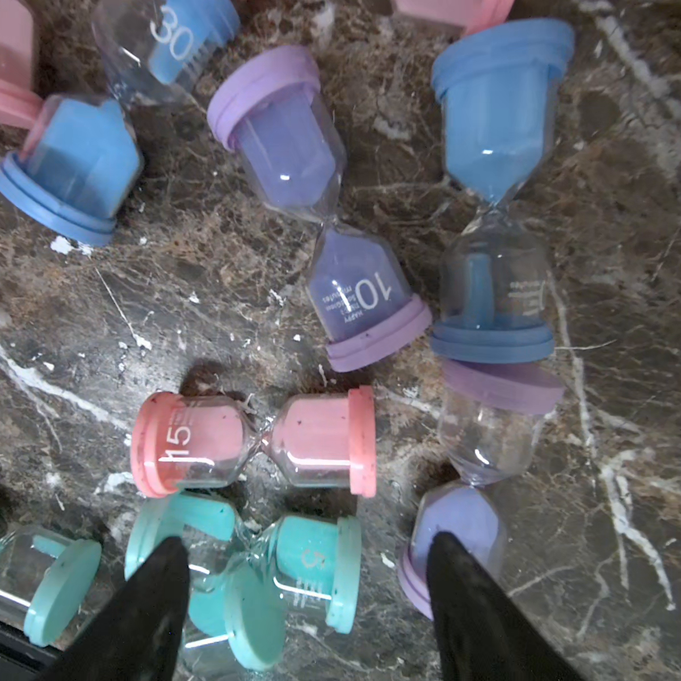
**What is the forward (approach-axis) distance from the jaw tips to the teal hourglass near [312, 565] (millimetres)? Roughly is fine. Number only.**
44

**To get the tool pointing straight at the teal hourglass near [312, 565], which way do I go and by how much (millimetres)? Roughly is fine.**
right by 1; down by 68

